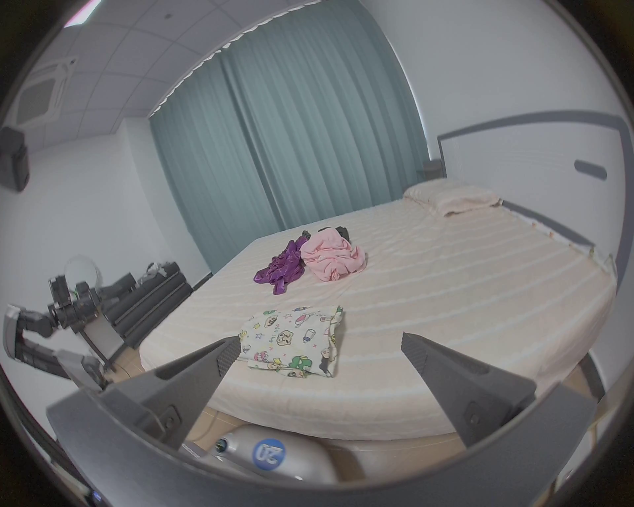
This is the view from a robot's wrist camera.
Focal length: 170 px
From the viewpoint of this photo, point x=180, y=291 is 1.95 meters away.
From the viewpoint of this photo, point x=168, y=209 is 1.94 meters away.
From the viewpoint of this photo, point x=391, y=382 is 0.25 meters away.
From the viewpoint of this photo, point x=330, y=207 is 1.79 meters away.
